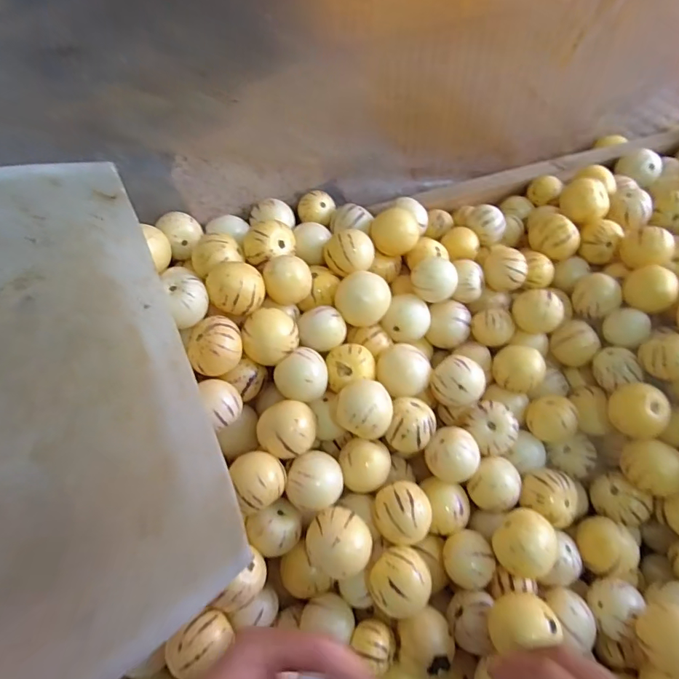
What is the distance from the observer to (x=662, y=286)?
43.8cm

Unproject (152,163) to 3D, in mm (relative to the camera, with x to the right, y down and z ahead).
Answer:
(-173, -165, 431)

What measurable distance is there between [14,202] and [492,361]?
453 mm

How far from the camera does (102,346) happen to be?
37.9 centimetres

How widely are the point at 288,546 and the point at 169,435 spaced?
0.461ft

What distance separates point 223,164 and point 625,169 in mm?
495

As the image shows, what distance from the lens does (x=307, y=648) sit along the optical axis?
22.0 cm

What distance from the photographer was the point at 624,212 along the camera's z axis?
509mm

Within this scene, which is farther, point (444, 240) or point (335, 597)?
point (444, 240)

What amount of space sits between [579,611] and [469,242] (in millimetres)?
361

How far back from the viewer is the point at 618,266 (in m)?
0.494

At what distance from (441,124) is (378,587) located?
523 mm

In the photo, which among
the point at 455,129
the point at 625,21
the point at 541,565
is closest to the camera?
the point at 541,565

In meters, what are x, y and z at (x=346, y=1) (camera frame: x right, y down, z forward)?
(0.008, -0.324, 0.433)

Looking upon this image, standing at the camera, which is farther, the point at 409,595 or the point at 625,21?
the point at 625,21

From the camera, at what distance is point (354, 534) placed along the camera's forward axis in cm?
38.1

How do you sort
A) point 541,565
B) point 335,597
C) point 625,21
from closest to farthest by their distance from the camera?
point 541,565 → point 335,597 → point 625,21

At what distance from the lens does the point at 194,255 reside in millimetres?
448

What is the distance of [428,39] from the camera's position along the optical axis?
505 mm

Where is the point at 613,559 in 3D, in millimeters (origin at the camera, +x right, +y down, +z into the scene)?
(238, 190, 393)

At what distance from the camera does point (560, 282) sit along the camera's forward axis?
0.508 meters

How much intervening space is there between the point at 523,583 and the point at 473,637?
0.199ft

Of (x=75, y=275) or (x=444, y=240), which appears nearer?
(x=75, y=275)
